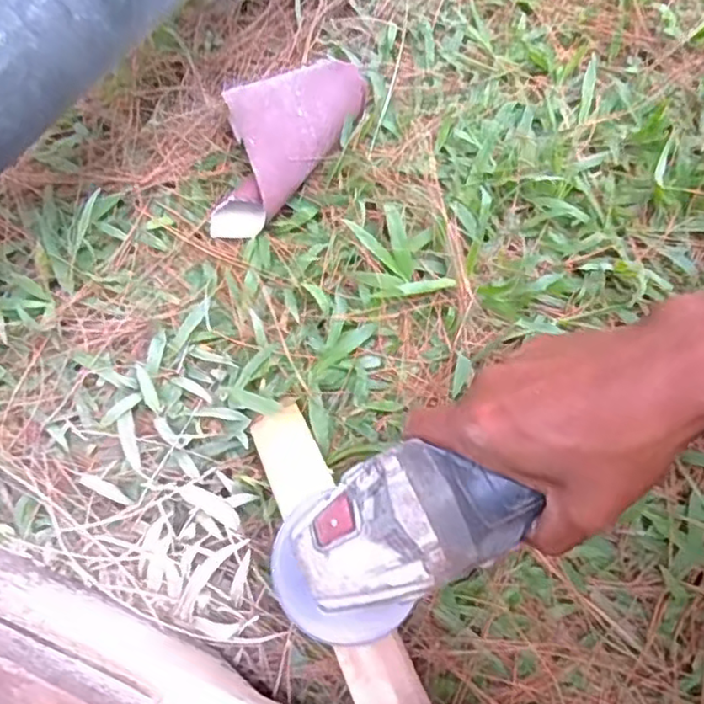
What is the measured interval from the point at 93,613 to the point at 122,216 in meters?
0.297

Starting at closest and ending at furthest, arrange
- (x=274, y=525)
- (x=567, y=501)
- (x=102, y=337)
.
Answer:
(x=567, y=501)
(x=274, y=525)
(x=102, y=337)

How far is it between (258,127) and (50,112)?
0.148m

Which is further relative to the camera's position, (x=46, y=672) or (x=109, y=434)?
(x=109, y=434)

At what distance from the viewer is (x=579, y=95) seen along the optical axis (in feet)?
1.838

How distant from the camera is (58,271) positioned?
494mm

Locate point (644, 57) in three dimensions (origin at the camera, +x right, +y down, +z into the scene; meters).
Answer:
(0.252, -0.254, 0.562)

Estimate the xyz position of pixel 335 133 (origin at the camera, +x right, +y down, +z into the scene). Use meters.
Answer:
(-0.012, -0.166, 0.494)

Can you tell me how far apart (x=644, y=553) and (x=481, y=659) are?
0.425 feet

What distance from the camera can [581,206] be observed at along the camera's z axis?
1.713ft

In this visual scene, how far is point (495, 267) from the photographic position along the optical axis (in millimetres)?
501

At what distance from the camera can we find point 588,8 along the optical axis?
0.602 m

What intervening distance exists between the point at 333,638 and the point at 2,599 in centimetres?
18.9

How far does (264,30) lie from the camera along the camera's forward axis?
58.6 cm

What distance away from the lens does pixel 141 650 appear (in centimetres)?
36.8

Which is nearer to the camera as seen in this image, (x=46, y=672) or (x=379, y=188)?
(x=46, y=672)

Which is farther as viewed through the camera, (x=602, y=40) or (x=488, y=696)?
(x=602, y=40)

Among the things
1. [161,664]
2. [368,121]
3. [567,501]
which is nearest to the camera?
[567,501]

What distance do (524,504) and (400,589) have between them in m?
0.072

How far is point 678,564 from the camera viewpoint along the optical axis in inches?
16.48

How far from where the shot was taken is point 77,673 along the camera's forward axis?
318 mm

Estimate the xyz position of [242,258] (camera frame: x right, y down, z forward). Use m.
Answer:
(-0.085, -0.073, 0.503)
